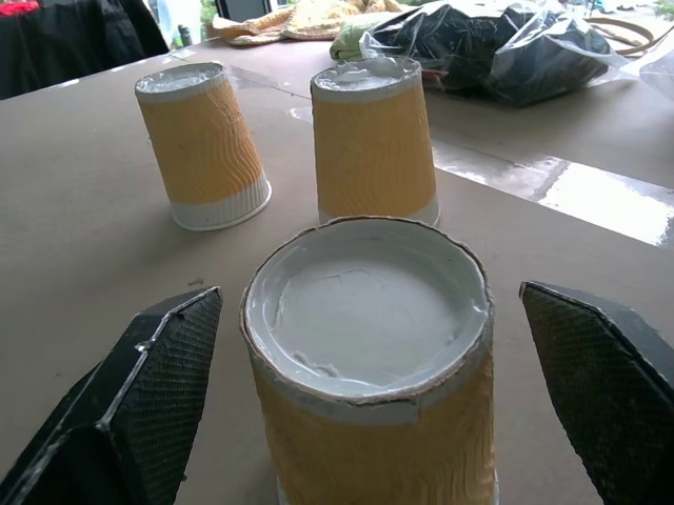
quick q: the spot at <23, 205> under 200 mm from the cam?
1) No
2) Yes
1)
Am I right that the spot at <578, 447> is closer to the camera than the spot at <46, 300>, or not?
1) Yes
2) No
1)
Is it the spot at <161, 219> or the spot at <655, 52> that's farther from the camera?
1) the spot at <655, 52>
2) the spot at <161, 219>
1)
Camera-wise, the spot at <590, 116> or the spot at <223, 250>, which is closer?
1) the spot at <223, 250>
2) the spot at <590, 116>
1)
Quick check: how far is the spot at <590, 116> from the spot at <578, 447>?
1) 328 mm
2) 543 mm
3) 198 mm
1)
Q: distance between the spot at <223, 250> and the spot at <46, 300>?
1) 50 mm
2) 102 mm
2)
